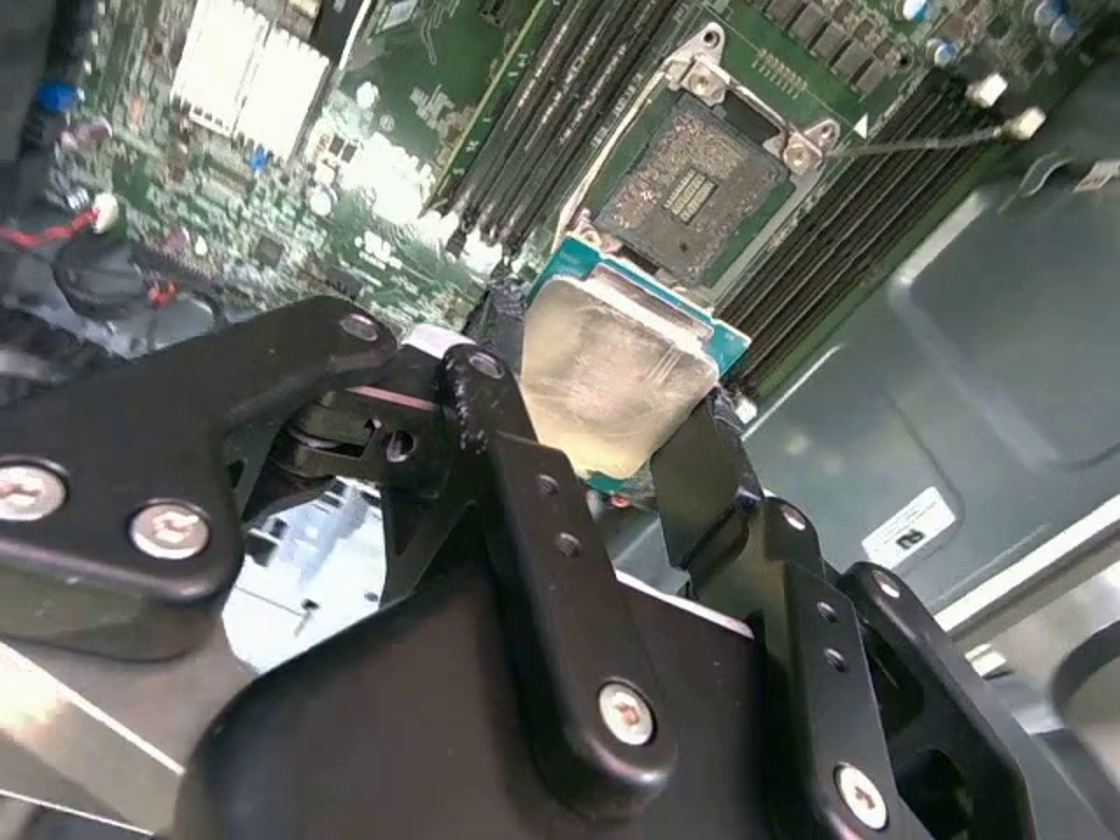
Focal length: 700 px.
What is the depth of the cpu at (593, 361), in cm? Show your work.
Physical span ~ 4.2 cm
Edges: (523, 316), (683, 419)
Span in pixels = sqrt((683 - 523)**2 + (419 - 316)**2) = 190 px
Depth = focal length * physical span / span in pixels = 700 * 4.2 / 190 = 15.5 cm
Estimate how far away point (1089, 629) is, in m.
0.312
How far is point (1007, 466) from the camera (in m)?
0.202
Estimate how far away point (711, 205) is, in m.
0.270
